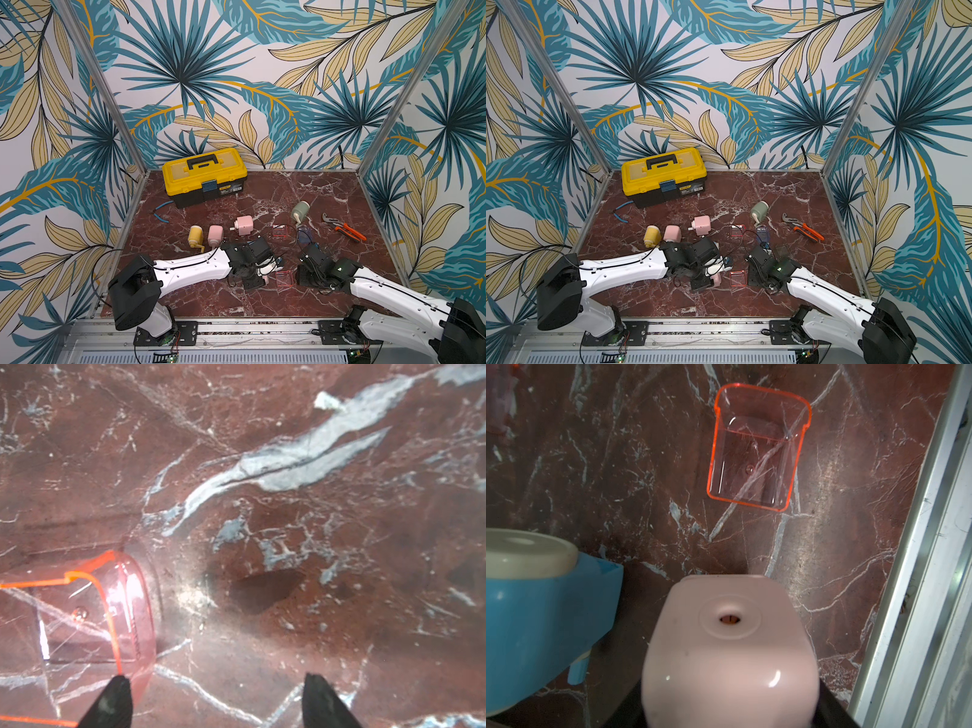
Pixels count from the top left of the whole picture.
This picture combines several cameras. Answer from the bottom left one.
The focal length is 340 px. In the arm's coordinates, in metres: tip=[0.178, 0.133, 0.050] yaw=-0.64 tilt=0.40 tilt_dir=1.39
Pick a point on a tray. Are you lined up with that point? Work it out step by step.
Tray: pixel (60, 641)
Where the gripper would land: (236, 622)
Gap right in the image ≈ -0.080 m
Gap up in the image ≈ -0.016 m
Image right, in the arm's axes = (cos(yaw), sin(yaw)) = (cos(-0.64), sin(-0.64)) = (0.802, -0.597)
Image up, in the arm's axes = (-sin(yaw), cos(yaw)) = (0.597, 0.802)
Move = gap right × image right + gap up × image up = -0.080 × (0.802, -0.597) + (-0.016) × (0.597, 0.802) = (-0.074, 0.035) m
Target = tip + move = (0.178, 0.133) + (-0.074, 0.035) = (0.104, 0.168) m
Length of the move = √((-0.074)² + 0.035²) = 0.082 m
Lined up (within 0.02 m)? 0.082 ≥ 0.02, so no
